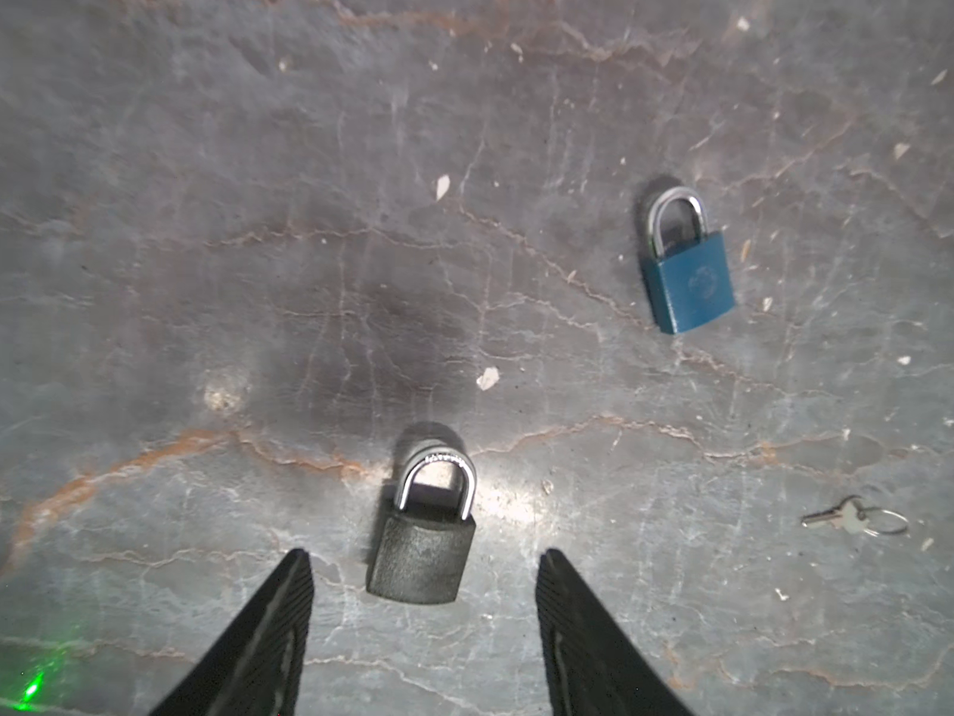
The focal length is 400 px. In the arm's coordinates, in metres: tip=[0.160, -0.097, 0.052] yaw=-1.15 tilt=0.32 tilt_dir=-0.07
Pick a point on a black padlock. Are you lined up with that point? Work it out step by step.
Black padlock: at (420, 552)
Spot straight below the gripper: (398, 484)
Offset right in the picture ~ 0.006 m
Offset up in the picture ~ -0.019 m
Picture right, in the arm's axes = (cos(yaw), sin(yaw)) = (cos(-1.15), sin(-1.15)) = (0.408, -0.913)
Picture up, in the arm's axes = (-sin(yaw), cos(yaw)) = (0.913, 0.408)
Move = offset right * picture right + offset up * picture up = 0.006 * (0.408, -0.913) + (-0.019) * (0.913, 0.408) = (-0.015, -0.013) m
Target = tip + move = (0.160, -0.097) + (-0.015, -0.013) = (0.145, -0.110) m
Distance to move = sqrt((-0.015)**2 + (-0.013)**2) = 0.01985 m
Lined up (within 0.02 m)? 0.01985 < 0.02, so yes
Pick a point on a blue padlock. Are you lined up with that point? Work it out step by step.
Blue padlock: at (687, 279)
Spot straight below the gripper: (398, 484)
Offset right in the picture ~ 0.093 m
Offset up in the picture ~ 0.064 m
Picture right, in the arm's axes = (cos(yaw), sin(yaw)) = (cos(-1.15), sin(-1.15)) = (0.408, -0.913)
Picture up, in the arm's axes = (-sin(yaw), cos(yaw)) = (0.913, 0.408)
Move = offset right * picture right + offset up * picture up = 0.093 * (0.408, -0.913) + 0.064 * (0.913, 0.408) = (0.096, -0.059) m
Target = tip + move = (0.160, -0.097) + (0.096, -0.059) = (0.256, -0.156) m
Distance to move = sqrt(0.096**2 + (-0.059)**2) = 0.113 m
Lined up (within 0.02 m)? 0.113 >= 0.02, so no
